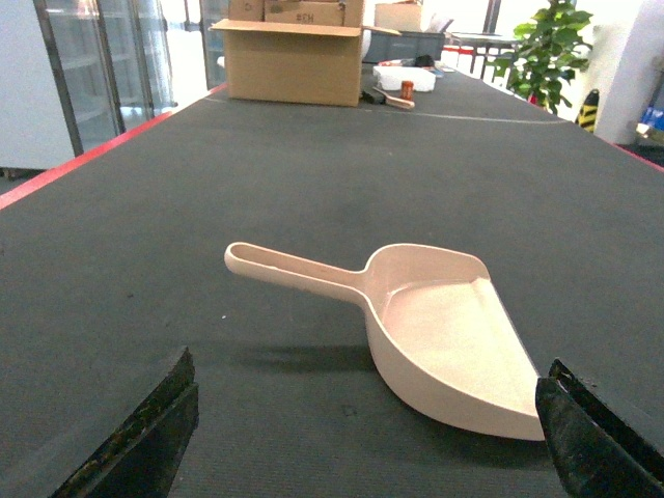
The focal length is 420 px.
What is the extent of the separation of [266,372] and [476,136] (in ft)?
3.420

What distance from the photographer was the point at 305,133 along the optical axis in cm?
121.7

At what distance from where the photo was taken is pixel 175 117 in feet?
4.218

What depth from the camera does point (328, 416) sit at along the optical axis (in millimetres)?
337

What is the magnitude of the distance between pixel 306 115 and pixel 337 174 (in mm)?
628

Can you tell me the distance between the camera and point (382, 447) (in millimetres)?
313

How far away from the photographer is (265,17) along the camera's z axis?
136.0 cm

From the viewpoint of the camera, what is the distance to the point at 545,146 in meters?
1.100

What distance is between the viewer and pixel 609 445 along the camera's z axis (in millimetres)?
78

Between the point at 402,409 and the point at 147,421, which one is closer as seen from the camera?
the point at 147,421

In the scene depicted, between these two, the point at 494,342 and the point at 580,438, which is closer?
the point at 580,438

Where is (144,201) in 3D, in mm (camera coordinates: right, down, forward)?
(-349, -101, 736)

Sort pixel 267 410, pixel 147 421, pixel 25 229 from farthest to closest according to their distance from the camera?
pixel 25 229
pixel 267 410
pixel 147 421

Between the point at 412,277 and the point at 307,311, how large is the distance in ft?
0.422

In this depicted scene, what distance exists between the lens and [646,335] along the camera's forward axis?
1.404 ft

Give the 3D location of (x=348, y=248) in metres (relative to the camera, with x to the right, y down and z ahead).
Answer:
(0.008, -0.015, 0.590)

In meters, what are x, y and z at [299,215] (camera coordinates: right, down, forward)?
(-0.071, -0.072, 0.693)

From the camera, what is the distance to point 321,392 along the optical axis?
1.178ft

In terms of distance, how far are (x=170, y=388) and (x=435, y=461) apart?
10.58 inches

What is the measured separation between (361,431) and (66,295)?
1.200 ft

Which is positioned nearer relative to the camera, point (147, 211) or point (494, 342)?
point (494, 342)

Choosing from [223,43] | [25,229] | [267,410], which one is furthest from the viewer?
[223,43]

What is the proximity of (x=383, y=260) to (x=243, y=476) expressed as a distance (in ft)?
0.805
